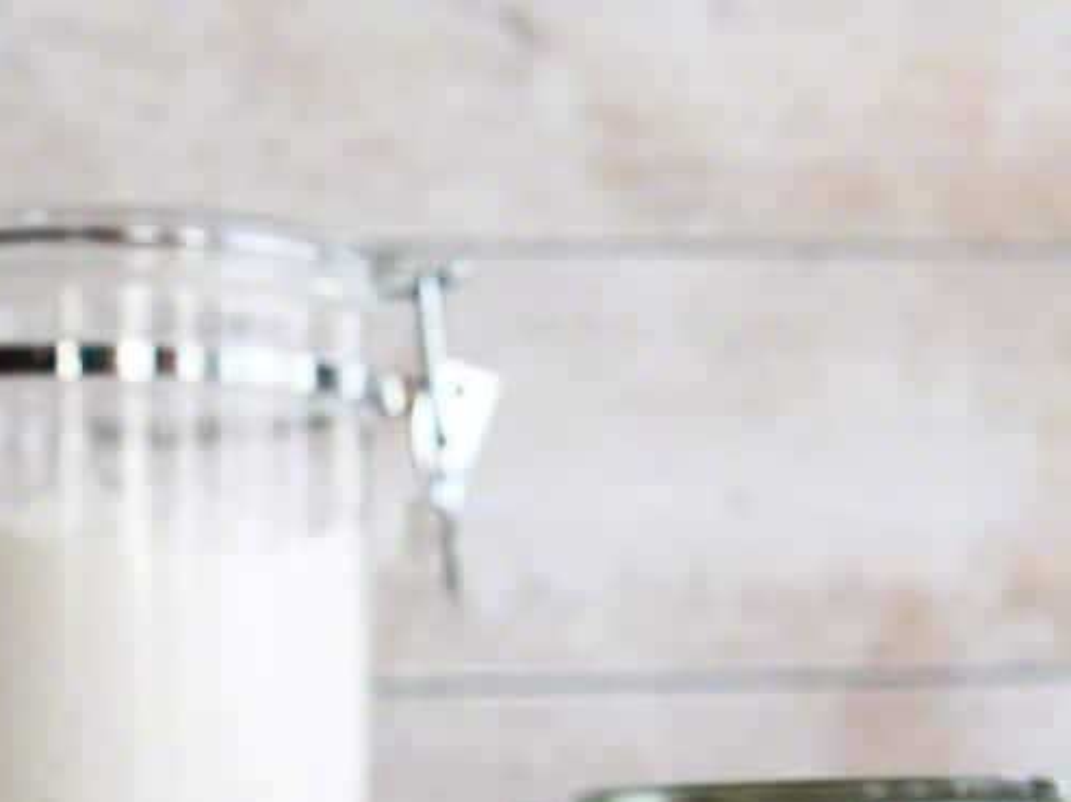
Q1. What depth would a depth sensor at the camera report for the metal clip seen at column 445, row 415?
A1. 0.708 m

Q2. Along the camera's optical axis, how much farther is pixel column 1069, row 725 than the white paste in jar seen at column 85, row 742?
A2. 0.208 m

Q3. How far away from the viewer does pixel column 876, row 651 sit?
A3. 0.867 m

